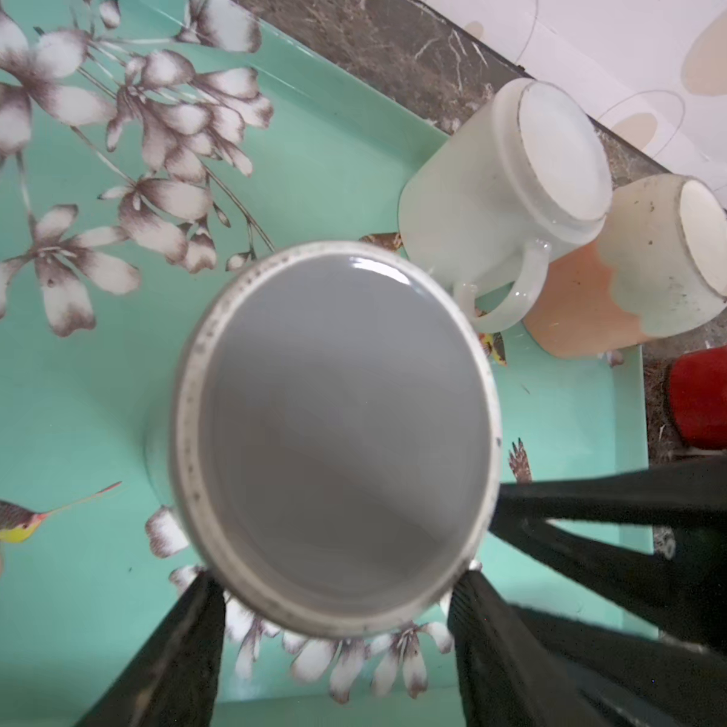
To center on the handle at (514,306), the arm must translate right.
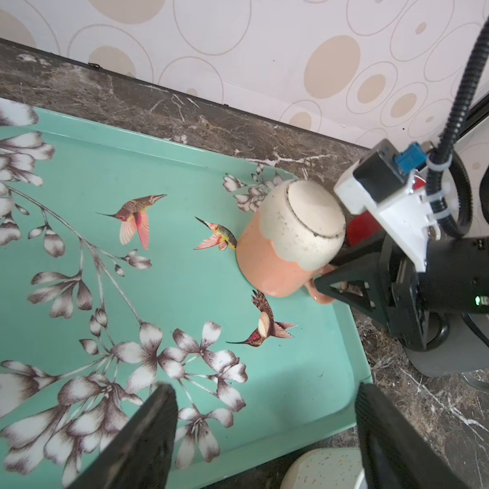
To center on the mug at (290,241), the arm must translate right.
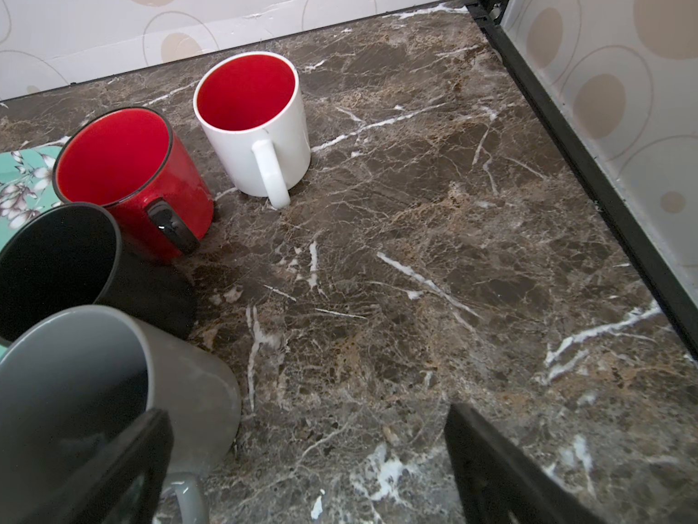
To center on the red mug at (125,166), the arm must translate left.
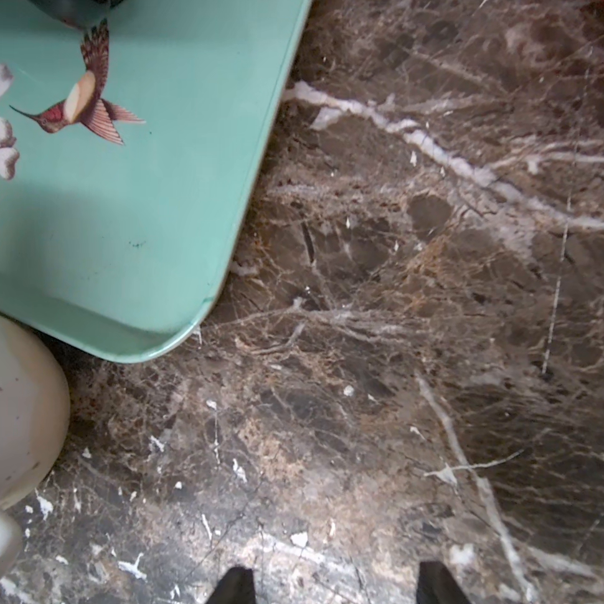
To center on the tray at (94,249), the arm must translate left.
